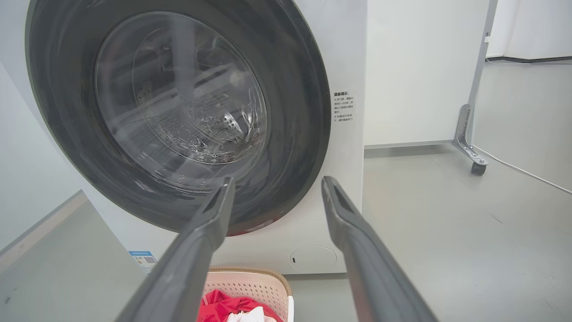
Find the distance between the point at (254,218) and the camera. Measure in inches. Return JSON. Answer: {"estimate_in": 16.3}
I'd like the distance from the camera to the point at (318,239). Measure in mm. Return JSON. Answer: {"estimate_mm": 475}
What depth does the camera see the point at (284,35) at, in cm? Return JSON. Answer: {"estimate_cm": 26.5}
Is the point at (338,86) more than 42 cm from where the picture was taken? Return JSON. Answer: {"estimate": false}
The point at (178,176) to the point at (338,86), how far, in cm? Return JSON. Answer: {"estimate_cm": 32.8}
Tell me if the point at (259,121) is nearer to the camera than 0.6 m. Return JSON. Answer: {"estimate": true}
